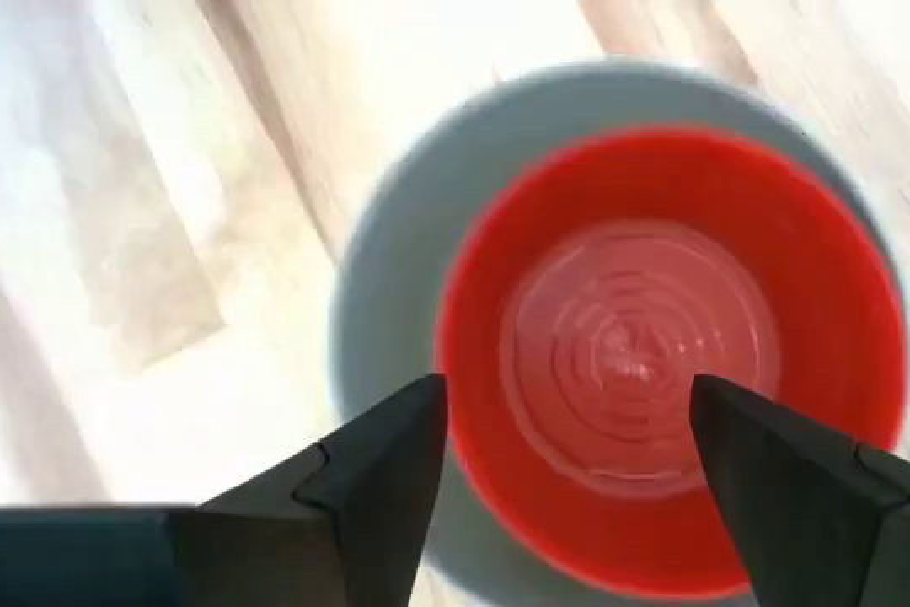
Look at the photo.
- If you want to line up with the red bowl at pixel (x=656, y=338), is it a left or a right move?
- Right.
- offset fingertips→the larger pale grey bowl at pixel (x=385, y=289), gripper frame, all three axes
[centimeters]
- 4.9 centimeters left, 0.8 centimeters up, 4.9 centimeters forward.
- how far forward must the claw go to be level with the red bowl at pixel (x=656, y=338)
[centimeters]
- ~5.3 centimeters.
